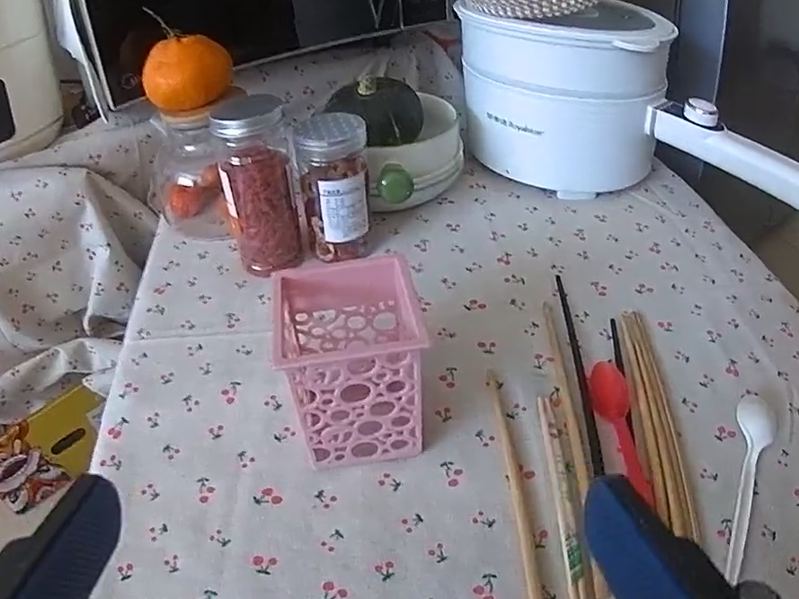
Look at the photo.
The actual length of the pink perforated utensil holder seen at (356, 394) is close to 117 mm.
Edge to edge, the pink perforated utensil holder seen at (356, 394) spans 68 mm.
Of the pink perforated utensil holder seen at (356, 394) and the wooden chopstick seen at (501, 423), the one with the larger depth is the wooden chopstick.
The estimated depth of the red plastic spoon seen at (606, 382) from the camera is 340 mm.
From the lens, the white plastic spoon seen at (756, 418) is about 292 mm away.
